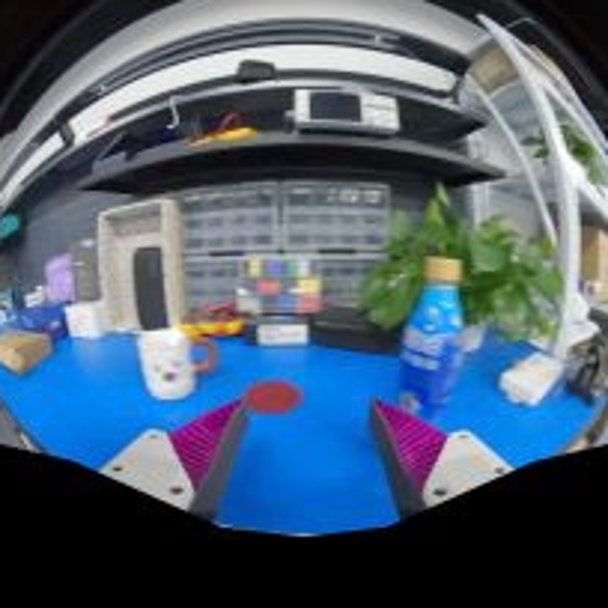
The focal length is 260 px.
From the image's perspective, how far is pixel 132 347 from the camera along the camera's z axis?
0.516 meters

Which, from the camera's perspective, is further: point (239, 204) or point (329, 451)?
point (239, 204)

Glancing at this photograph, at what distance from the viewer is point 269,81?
19.17 inches

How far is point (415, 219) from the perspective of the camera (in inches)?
30.93

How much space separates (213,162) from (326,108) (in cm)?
33.1

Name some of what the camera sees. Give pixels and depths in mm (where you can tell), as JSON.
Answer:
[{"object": "green leafy plant", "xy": [478, 266], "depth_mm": 262}, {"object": "cardboard box", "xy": [19, 350]}, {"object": "clear water bottle", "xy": [430, 347]}, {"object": "white appliance", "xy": [117, 266], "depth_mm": 630}, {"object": "white box", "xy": [532, 382]}, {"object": "drawer cabinet", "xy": [269, 251], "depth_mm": 648}]

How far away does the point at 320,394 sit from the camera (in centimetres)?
38.2

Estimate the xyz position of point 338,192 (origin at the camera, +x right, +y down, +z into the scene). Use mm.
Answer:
(86, -281, 611)

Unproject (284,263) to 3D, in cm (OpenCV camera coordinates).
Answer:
(-4.6, -9.5, 61.0)

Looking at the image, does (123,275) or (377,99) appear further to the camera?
(123,275)

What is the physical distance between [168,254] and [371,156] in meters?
0.542

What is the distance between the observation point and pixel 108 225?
0.562 m

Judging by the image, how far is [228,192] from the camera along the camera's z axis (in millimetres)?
607

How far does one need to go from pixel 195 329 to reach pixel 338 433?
1.414 feet

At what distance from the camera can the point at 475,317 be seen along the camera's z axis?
0.353 meters

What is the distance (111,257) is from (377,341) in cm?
74.4

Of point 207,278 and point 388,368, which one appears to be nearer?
point 388,368

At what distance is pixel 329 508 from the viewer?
0.186 meters
